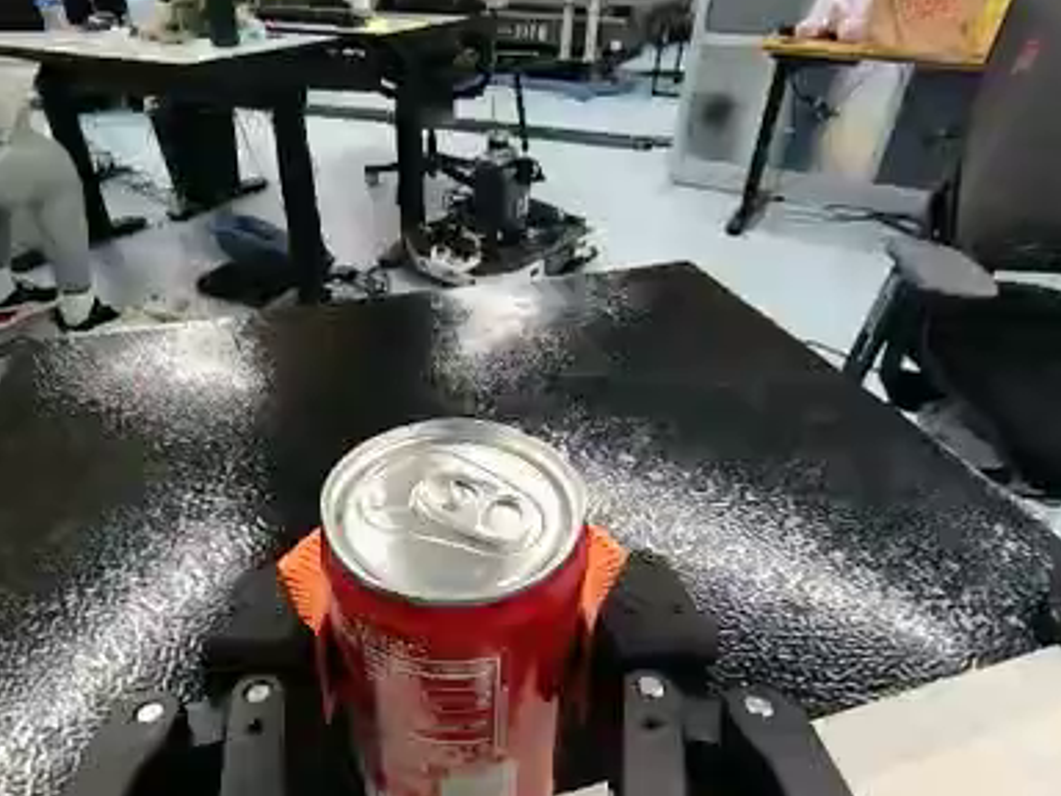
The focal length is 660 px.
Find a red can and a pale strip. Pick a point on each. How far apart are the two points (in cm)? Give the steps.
Red can: pixel (460, 684), depth ≈ 12.6 cm
Pale strip: pixel (1029, 769), depth ≈ 19.5 cm
Offset across the image ≈ 18.1 cm
Depth offset = 19.5 − 12.6 = 6.9 cm
Straight-line distance = √(offset across the image² + depth offset²) = √(18.1² + 6.9²) = 19.4 cm
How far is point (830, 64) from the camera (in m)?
2.742
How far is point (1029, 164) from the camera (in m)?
1.052
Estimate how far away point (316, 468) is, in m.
0.306
